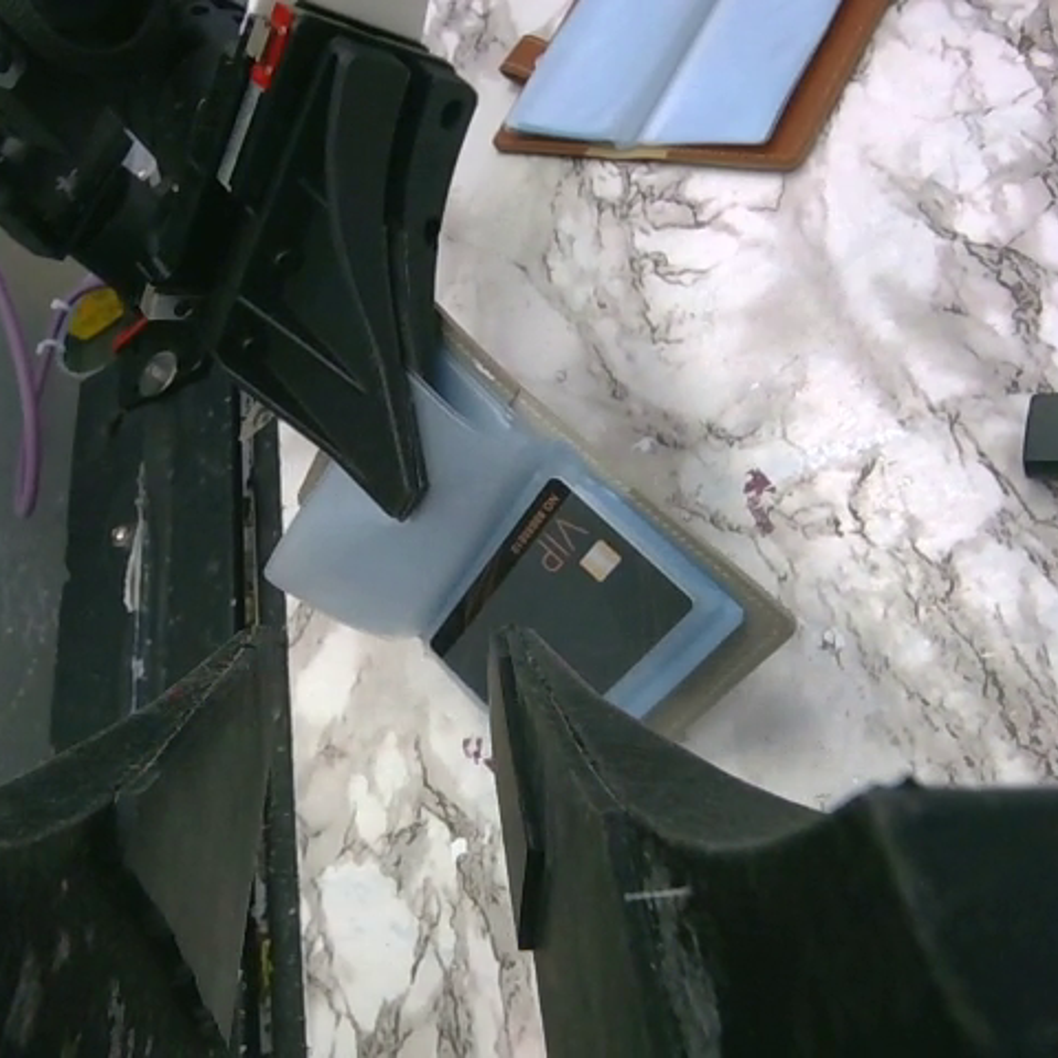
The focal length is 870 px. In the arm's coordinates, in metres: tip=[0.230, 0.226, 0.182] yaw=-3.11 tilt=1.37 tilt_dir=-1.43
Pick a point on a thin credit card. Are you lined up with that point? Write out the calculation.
Thin credit card: at (567, 578)
Spot straight below the gripper: (659, 798)
Offset right in the picture ≈ -0.002 m
Offset up in the picture ≈ 0.054 m
Picture right, in the arm's axes = (cos(yaw), sin(yaw)) = (cos(-3.11), sin(-3.11)) = (-1.000, -0.032)
Picture up, in the arm's axes = (-sin(yaw), cos(yaw)) = (0.032, -1.000)
Move = offset right × picture right + offset up × picture up = -0.002 × (-1.000, -0.032) + 0.054 × (0.032, -1.000) = (0.004, -0.054) m
Target = tip + move = (0.230, 0.226) + (0.004, -0.054) = (0.234, 0.172) m
Length of the move = √(0.004² + (-0.054)²) = 0.054 m
Lined up (within 0.02 m)? 0.054 ≥ 0.02, so no
